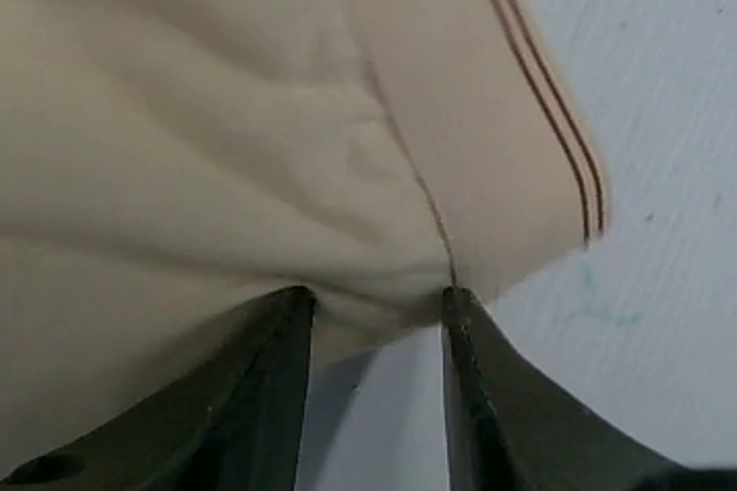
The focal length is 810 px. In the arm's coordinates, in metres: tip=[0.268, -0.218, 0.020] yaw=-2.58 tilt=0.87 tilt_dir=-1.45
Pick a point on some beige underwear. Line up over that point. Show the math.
Beige underwear: at (61, 79)
Going straight down, the gripper lands at: (363, 293)
Offset right in the picture ≈ -0.052 m
Offset up in the picture ≈ 0.040 m
Picture right, in the arm's axes = (cos(yaw), sin(yaw)) = (cos(-2.58), sin(-2.58)) = (-0.846, -0.533)
Picture up, in the arm's axes = (-sin(yaw), cos(yaw)) = (0.533, -0.846)
Move = offset right * picture right + offset up * picture up = -0.052 * (-0.846, -0.533) + 0.040 * (0.533, -0.846) = (0.065, -0.006) m
New position = tip + move = (0.268, -0.218) + (0.065, -0.006) = (0.333, -0.224) m
Distance to move = sqrt(0.065^2 + (-0.006)^2) = 0.065 m
Lined up before moving (within 0.02 m)? 0.065 >= 0.02, so no
